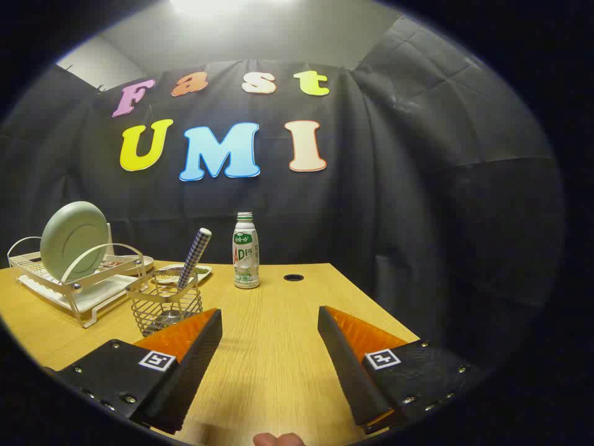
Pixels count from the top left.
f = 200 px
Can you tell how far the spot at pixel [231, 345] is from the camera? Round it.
Roughly 21 cm from the viewpoint.
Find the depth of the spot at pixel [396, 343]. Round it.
Looks like 8 cm.
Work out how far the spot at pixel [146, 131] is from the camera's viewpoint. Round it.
It's 71 cm away.
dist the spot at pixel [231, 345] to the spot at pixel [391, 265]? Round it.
Around 68 cm.
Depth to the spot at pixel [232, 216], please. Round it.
The depth is 78 cm.
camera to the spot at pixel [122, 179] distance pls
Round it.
68 cm or so.
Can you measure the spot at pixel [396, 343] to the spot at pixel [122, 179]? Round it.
Best guess: 111 cm.
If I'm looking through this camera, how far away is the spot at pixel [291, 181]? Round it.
It's about 82 cm away.
